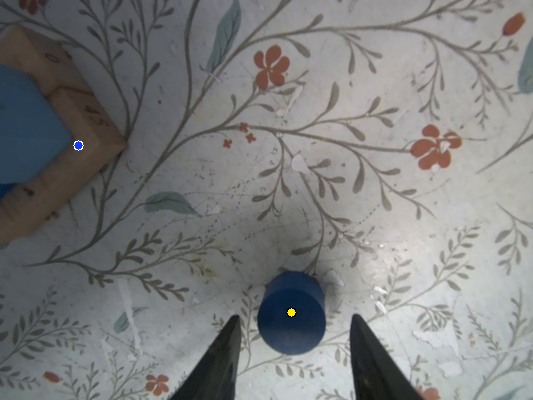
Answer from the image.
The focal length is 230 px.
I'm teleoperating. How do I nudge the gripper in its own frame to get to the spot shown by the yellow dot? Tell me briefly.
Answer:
It needs 0 mm left, 6 mm up and 3 mm forward.
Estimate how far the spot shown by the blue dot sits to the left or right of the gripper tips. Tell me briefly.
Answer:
Estimate: 86 mm left.
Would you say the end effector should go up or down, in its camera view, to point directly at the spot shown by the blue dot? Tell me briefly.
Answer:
Camera frame says up.
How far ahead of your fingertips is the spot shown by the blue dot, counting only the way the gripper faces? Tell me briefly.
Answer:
Close to 29 mm.
